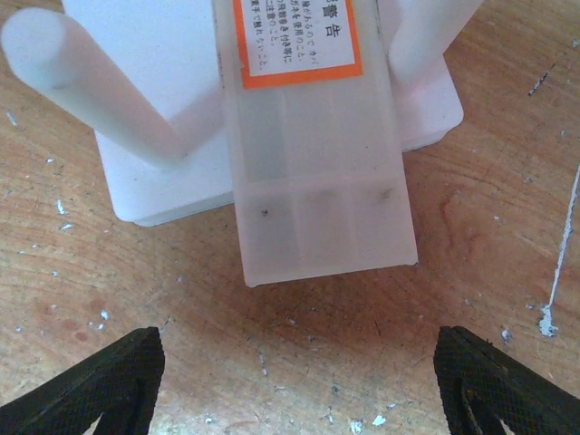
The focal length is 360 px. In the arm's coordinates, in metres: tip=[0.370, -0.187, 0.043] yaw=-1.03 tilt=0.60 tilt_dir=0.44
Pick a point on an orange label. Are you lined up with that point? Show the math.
Orange label: pixel (293, 41)
Where the gripper would land if lowered vertically: (294, 329)
Gap right in the image ≈ -0.001 m
Gap up in the image ≈ 0.086 m
Image right, in the arm's axes = (cos(yaw), sin(yaw)) = (cos(-1.03), sin(-1.03)) = (0.515, -0.857)
Image up, in the arm's axes = (-sin(yaw), cos(yaw)) = (0.857, 0.515)
Move = gap right × image right + gap up × image up = -0.001 × (0.515, -0.857) + 0.086 × (0.857, 0.515) = (0.073, 0.045) m
Goal = tip + move = (0.370, -0.187) + (0.073, 0.045) = (0.443, -0.142) m
Length of the move = √(0.073² + 0.045²) = 0.086 m
Lined up (within 0.02 m)? 0.086 ≥ 0.02, so no
